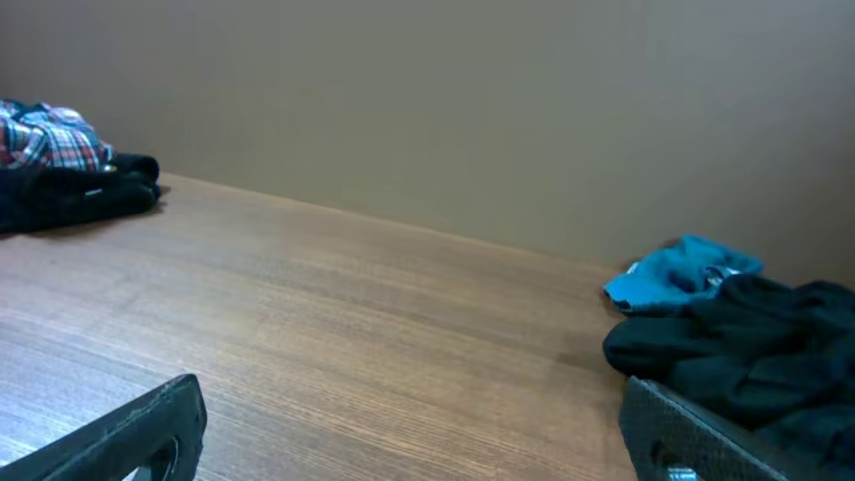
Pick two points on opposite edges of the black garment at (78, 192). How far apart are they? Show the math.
Actual span: about 6.5 cm
Endpoints: (75, 170), (82, 222)
Span in the image = sqrt((82 - 75)^2 + (222 - 170)^2) = 52 px
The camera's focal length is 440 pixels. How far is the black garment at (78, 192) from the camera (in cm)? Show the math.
Distance = focal length * actual span / span in the image = 440 * 6.5 / 52 = 55.0 cm
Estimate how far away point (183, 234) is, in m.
0.551
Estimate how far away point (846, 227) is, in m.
0.513
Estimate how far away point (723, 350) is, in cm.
31.7
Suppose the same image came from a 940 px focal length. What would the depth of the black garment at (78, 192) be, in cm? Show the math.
Distance = focal length * actual span / span in the image = 940 * 6.5 / 52 = 117.5 cm
